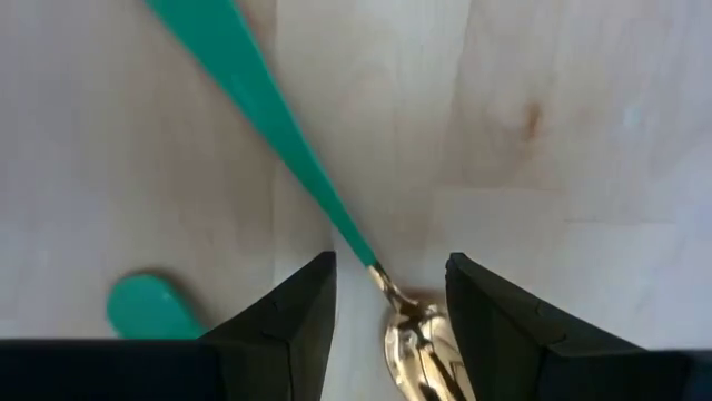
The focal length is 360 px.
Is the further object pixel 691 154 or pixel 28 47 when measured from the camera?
pixel 691 154

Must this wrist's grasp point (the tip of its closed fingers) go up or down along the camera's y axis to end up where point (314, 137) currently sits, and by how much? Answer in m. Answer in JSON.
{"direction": "up", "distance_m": 0.037}

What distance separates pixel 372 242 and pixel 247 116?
5.4 cm

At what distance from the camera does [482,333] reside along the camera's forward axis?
0.080 metres

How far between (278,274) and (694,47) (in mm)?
145

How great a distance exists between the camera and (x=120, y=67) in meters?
0.087

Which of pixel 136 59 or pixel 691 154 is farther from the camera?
pixel 691 154

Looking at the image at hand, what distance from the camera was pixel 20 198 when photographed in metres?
0.096

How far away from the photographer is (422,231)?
0.118m

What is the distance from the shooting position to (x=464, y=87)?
0.335 feet

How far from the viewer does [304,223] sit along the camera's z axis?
0.111 metres

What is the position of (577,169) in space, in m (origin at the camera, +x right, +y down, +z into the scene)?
(0.073, -0.011, 0.118)

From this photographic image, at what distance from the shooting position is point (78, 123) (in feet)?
0.299

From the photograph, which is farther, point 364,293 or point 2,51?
point 364,293

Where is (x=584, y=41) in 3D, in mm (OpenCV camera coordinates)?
(65, -46, 102)

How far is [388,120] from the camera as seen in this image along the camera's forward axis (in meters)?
0.103

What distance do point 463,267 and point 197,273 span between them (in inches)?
3.16

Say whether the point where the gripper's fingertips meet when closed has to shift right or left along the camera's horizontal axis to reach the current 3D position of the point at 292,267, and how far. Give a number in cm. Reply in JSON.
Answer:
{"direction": "left", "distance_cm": 3.2}

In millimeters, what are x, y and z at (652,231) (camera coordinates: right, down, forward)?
(110, 10, 132)

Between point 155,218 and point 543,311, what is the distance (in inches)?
4.02

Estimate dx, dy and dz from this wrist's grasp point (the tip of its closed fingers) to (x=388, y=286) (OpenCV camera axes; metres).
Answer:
(0.000, 0.010, 0.013)

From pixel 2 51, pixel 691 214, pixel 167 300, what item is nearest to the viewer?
pixel 2 51

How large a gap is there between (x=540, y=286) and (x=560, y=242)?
0.063 feet

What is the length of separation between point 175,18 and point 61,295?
0.293 ft

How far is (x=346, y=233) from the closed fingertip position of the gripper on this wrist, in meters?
0.017

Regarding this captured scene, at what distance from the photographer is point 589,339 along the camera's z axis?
0.059 m

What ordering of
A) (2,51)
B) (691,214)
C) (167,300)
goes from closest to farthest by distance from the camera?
(2,51)
(167,300)
(691,214)
